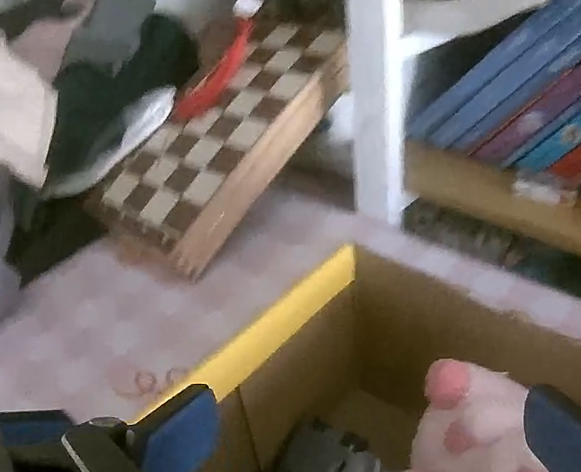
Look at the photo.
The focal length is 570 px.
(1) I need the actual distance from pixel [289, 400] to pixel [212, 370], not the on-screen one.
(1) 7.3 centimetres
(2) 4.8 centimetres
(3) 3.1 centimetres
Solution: 1
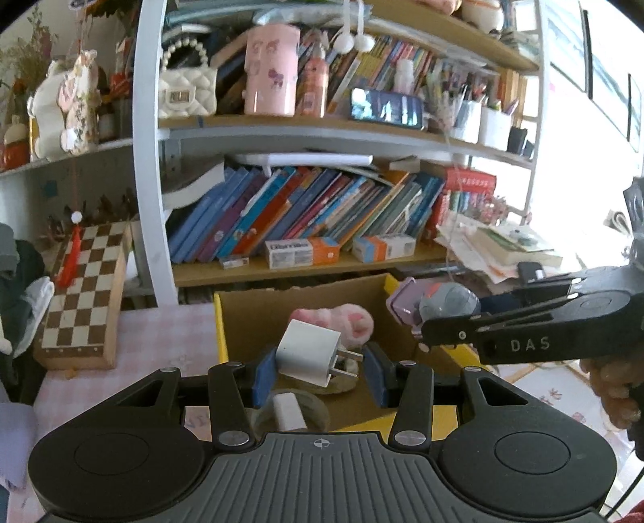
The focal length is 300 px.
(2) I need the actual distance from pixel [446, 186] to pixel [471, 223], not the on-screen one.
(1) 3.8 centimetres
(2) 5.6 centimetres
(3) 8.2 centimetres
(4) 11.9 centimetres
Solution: 4
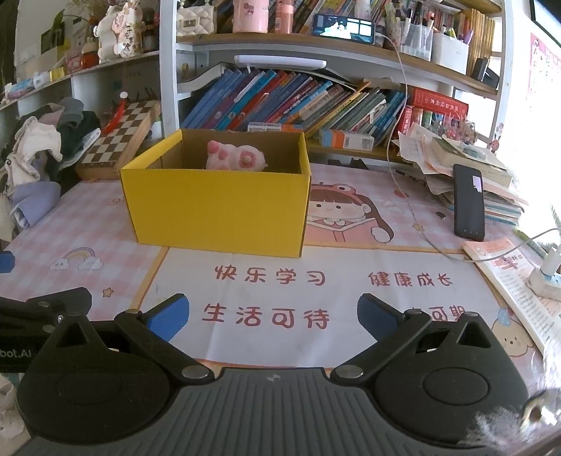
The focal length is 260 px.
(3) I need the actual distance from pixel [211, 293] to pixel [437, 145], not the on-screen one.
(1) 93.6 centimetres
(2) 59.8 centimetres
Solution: 2
